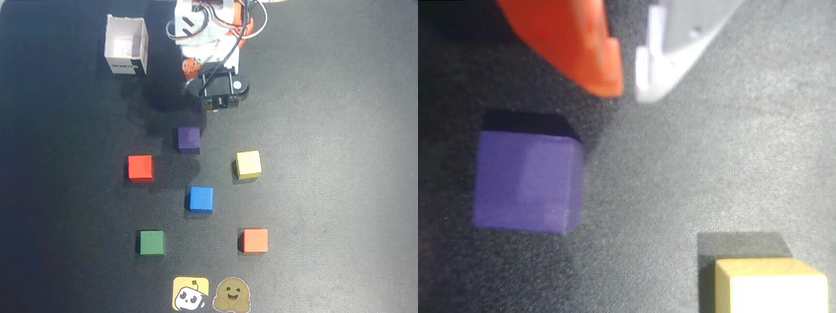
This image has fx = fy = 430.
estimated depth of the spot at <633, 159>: 4.0 inches.
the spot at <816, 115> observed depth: 4.0 inches.
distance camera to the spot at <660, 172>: 4.0 inches.
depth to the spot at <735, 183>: 4.0 inches.
